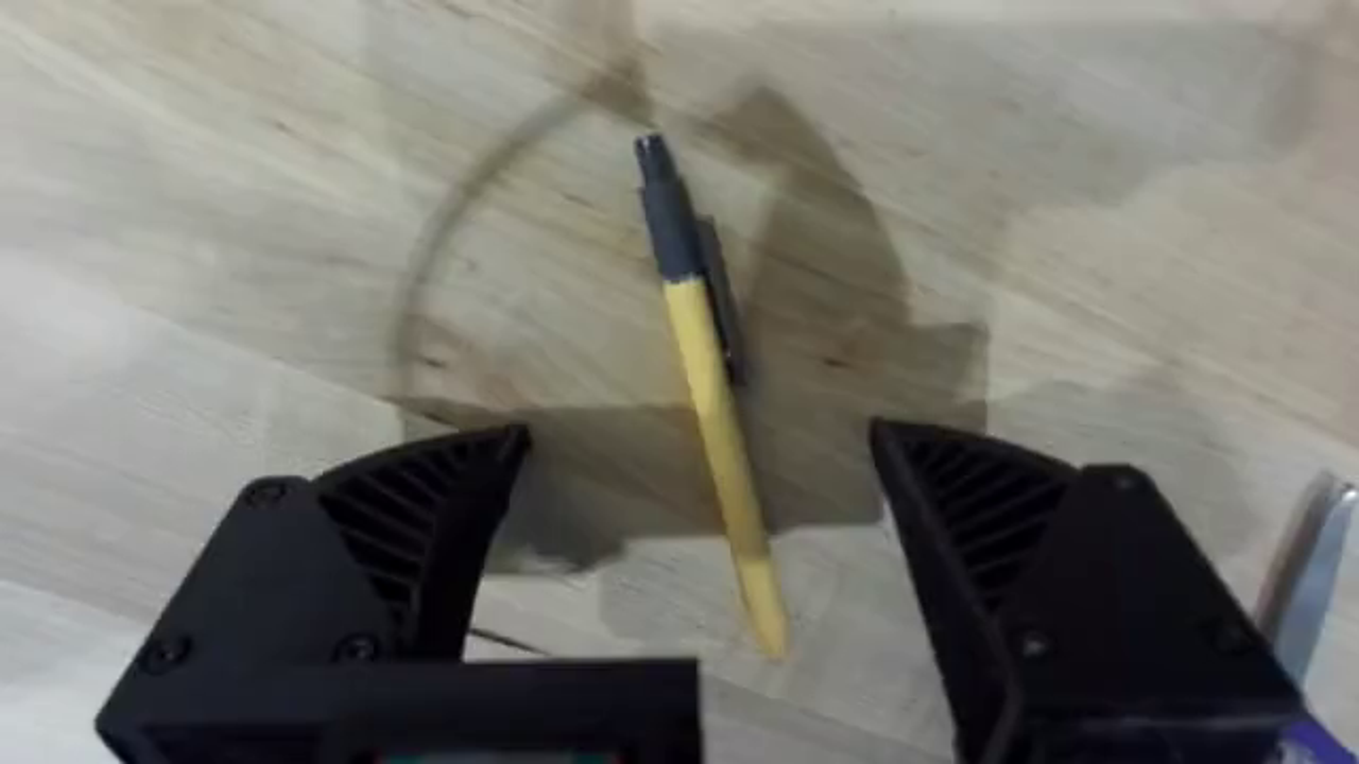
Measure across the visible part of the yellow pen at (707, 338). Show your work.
Actual size ~ 14.4 cm
Endpoints: (661, 137), (779, 654)
Size in pixels = sqrt((779 - 661)**2 + (654 - 137)**2) = 530 px
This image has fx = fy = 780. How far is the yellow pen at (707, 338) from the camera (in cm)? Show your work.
Depth = focal length * actual size / size in pixels = 780 * 14.4 / 530 = 21.2 cm
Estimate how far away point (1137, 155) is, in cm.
18.8
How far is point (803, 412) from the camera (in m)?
0.206
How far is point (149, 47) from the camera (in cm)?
17.6
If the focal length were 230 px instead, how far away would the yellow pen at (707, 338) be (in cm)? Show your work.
Depth = focal length * actual size / size in pixels = 230 * 14.4 / 530 = 6.2 cm
